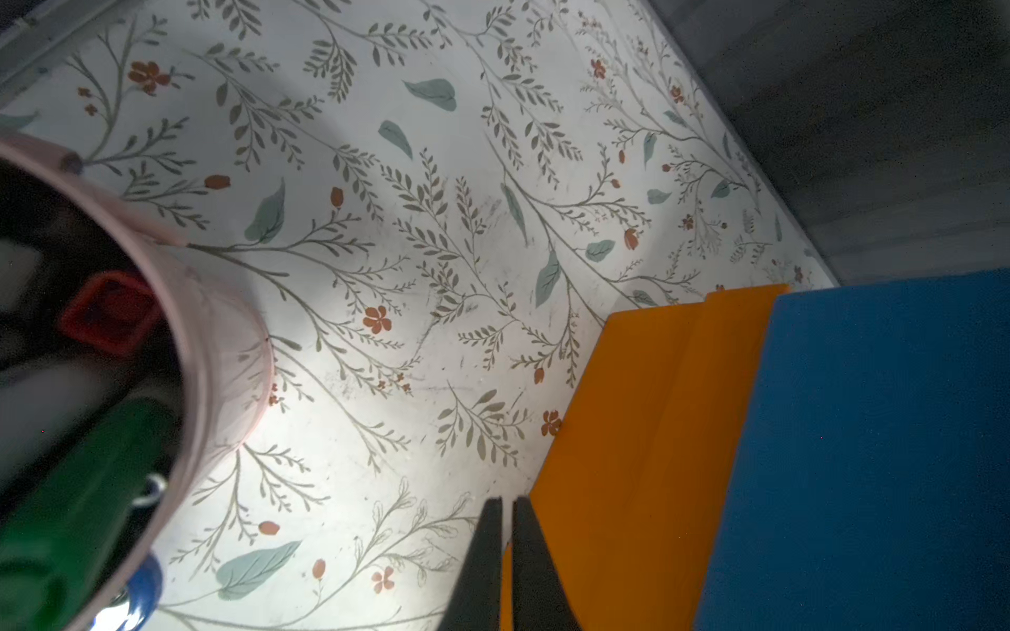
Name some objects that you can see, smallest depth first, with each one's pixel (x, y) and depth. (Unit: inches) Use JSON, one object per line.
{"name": "red plastic cap", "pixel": [114, 312], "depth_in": 2.8}
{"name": "blue round object", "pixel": [143, 591], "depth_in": 5.4}
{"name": "orange folder", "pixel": [627, 498], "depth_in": 6.6}

